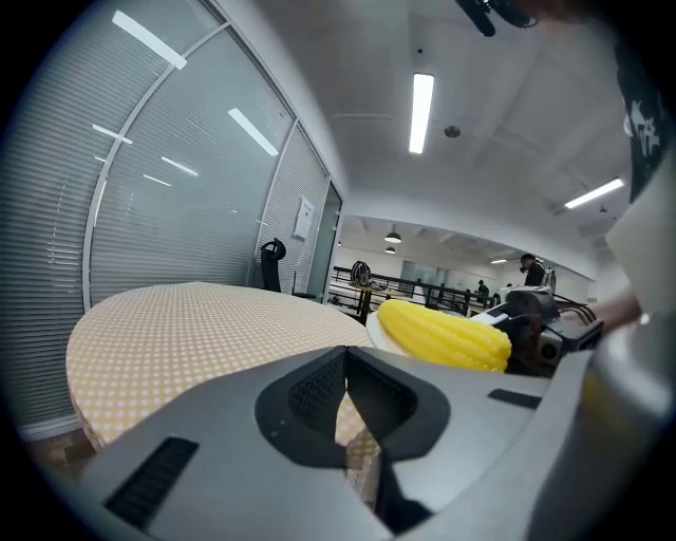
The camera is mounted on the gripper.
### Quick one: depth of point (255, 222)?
45.4 in

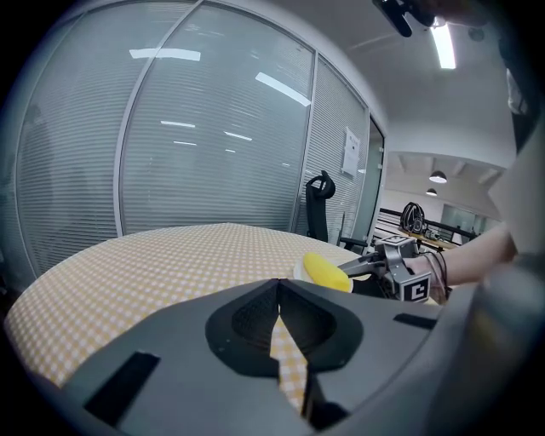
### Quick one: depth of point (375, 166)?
69.3 in

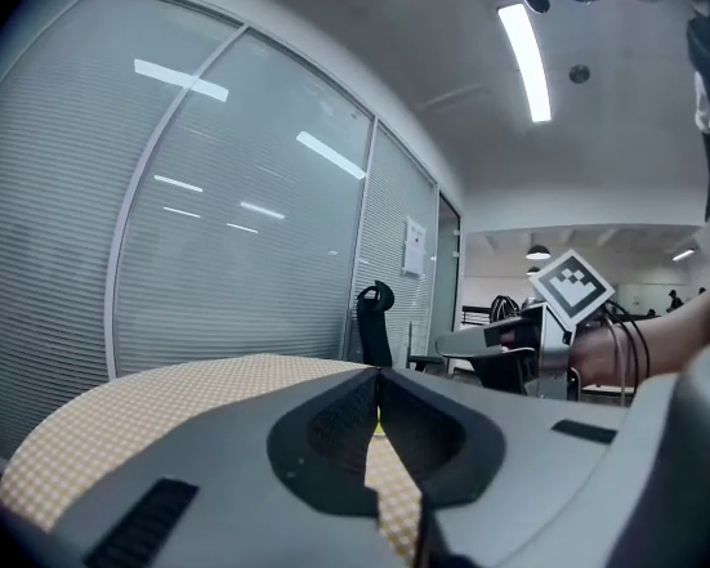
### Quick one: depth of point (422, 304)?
67.3 in

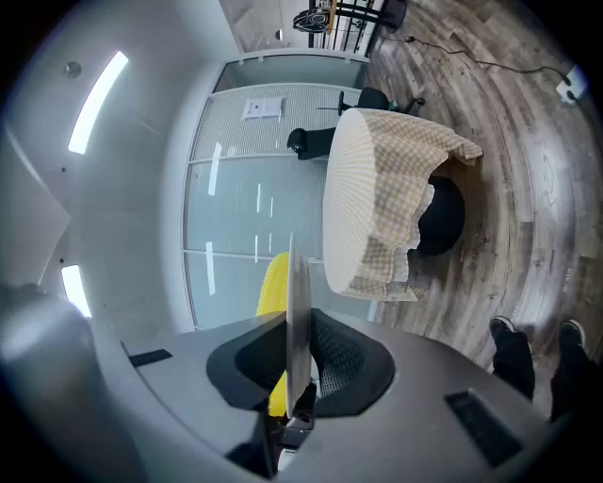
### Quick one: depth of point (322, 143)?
43.4 in

